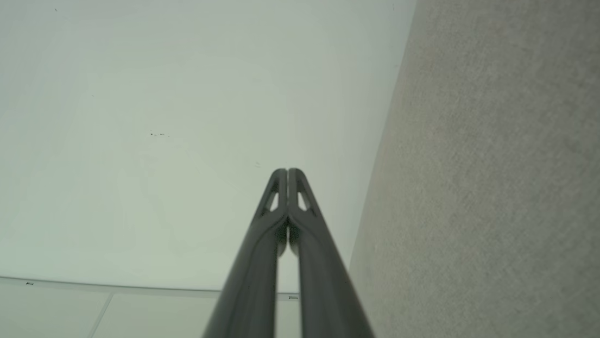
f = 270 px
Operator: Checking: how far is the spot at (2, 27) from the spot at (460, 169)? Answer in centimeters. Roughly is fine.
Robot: 84
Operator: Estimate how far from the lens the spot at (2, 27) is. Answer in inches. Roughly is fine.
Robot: 19
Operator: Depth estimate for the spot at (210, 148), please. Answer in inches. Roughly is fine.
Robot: 26
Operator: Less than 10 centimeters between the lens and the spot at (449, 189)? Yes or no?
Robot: No
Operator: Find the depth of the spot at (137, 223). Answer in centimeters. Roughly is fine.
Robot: 84
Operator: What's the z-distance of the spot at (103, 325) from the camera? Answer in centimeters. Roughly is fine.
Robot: 76
